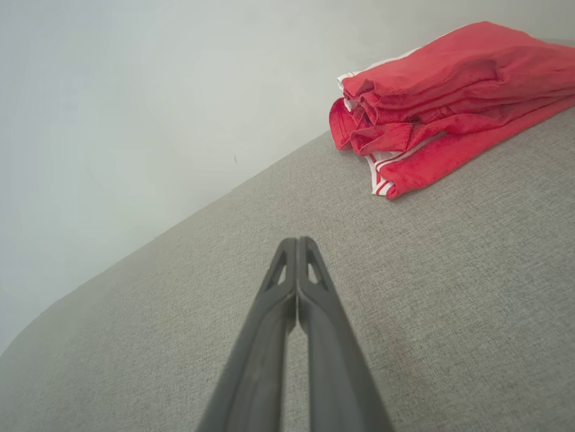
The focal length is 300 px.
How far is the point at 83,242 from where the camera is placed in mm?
710

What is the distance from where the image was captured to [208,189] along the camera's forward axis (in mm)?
660

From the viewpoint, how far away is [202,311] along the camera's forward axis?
26.4cm

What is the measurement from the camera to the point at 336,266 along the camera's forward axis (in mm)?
218

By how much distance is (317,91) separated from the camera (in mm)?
572

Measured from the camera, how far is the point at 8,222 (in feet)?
2.22

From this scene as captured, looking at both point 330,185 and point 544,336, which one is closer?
point 544,336

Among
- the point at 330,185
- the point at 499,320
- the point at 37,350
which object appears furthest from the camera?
the point at 37,350

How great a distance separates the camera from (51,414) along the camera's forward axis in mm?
282

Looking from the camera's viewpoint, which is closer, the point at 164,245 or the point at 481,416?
the point at 481,416

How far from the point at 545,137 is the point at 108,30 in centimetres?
62.9

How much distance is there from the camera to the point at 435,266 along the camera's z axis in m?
0.18

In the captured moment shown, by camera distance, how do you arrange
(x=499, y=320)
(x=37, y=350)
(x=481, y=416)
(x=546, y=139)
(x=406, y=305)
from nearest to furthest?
(x=481, y=416) < (x=499, y=320) < (x=406, y=305) < (x=546, y=139) < (x=37, y=350)

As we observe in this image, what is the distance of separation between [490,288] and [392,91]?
0.498 ft

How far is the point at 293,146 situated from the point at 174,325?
44.1cm

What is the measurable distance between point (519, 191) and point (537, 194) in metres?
0.01

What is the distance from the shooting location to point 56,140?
23.62 inches

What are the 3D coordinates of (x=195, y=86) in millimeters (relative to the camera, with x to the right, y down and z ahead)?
(-165, -235, 564)

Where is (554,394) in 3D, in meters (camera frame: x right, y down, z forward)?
(0.114, 0.076, 0.108)

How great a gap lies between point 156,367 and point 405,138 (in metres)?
0.28

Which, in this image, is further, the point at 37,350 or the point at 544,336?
the point at 37,350

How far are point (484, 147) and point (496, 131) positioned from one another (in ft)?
0.06

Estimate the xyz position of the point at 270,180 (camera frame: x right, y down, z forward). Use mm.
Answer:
(-22, -48, 411)
